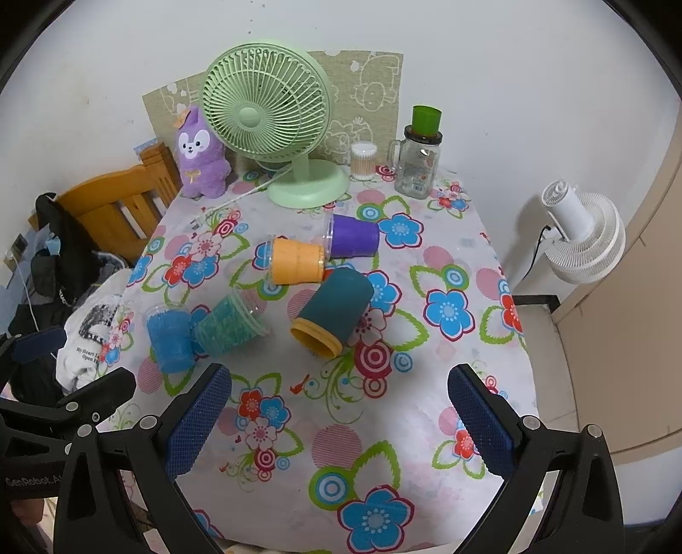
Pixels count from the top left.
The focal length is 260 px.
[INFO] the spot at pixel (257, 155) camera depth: 378 mm
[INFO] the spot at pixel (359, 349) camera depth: 333 mm
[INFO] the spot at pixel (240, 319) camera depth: 287 mm
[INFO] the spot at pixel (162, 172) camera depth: 511 mm
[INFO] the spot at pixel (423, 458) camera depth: 252 mm
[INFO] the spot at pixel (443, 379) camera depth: 305 mm
